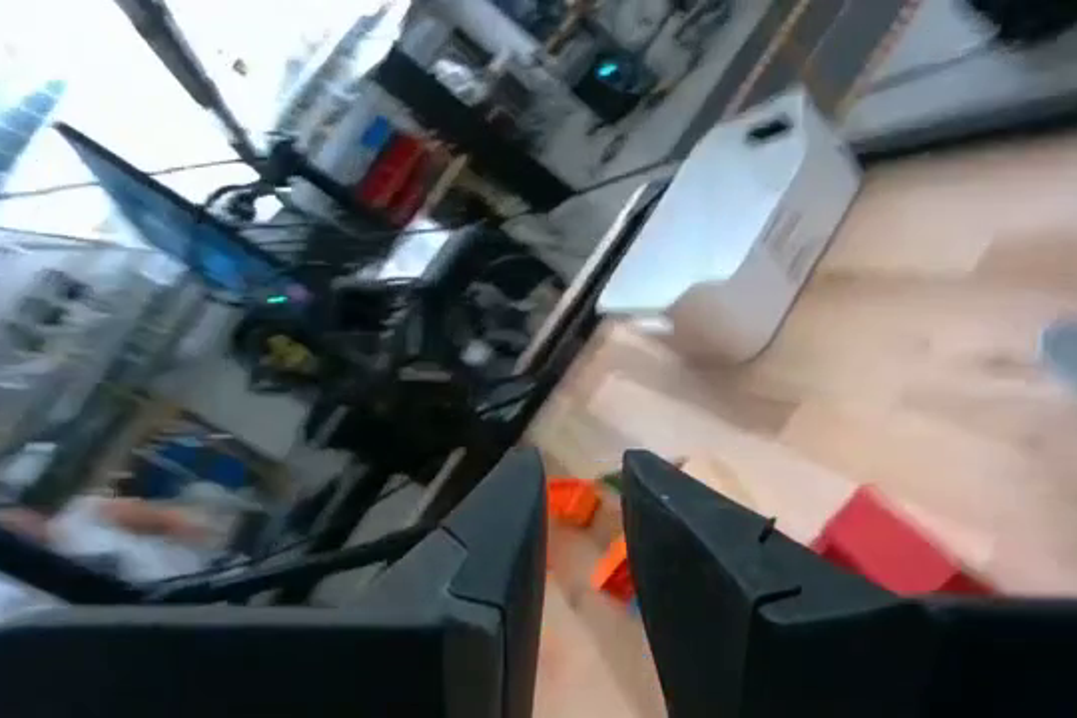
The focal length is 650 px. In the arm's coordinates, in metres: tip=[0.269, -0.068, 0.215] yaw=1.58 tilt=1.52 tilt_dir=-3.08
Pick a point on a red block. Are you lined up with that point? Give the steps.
Red block: pixel (870, 541)
Going straight down, the gripper lands: below the picture
Error right in the picture: about -0.005 m
Error up in the picture: about 0.130 m
Picture right, in the arm's axes = (cos(yaw), sin(yaw)) = (cos(1.58), sin(1.58)) = (-0.009, 1.000)
Picture up, in the arm's axes = (-sin(yaw), cos(yaw)) = (-1.000, -0.009)
Move = error right * picture right + error up * picture up = -0.005 * (-0.009, 1.000) + 0.130 * (-1.000, -0.009) = (-0.130, -0.006) m
New position = tip + move = (0.269, -0.068) + (-0.130, -0.006) = (0.139, -0.074) m
Distance to move = sqrt((-0.130)^2 + (-0.006)^2) = 0.130 m
Lined up (within 0.02 m)? 0.130 >= 0.02, so no
